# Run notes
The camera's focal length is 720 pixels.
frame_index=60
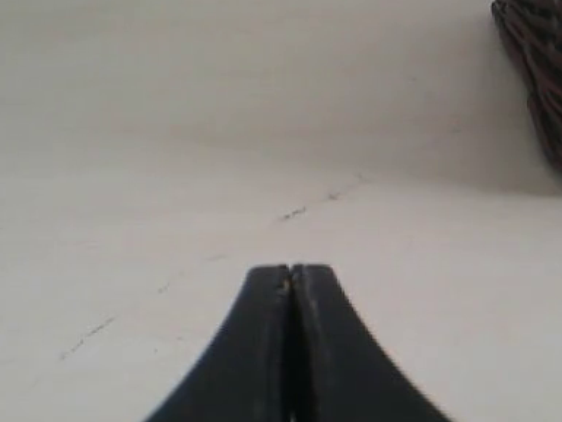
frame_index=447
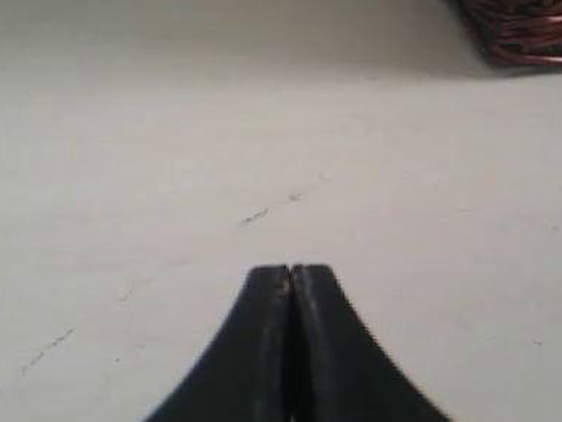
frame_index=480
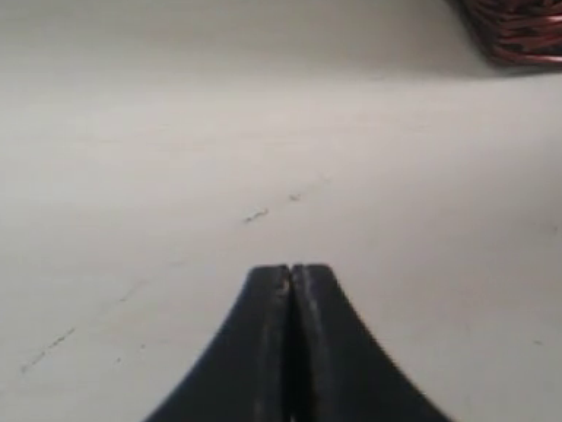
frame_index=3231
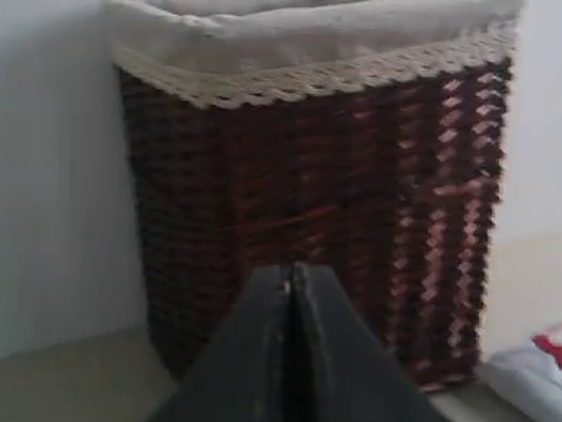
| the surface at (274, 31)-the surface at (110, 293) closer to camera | The surface at (274, 31) |
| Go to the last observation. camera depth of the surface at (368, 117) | 54.4 cm |
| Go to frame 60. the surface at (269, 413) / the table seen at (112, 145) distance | 37.3 cm |
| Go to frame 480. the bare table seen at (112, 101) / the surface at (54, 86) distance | 4.9 cm |
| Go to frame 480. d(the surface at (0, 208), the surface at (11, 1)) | 27.7 cm |
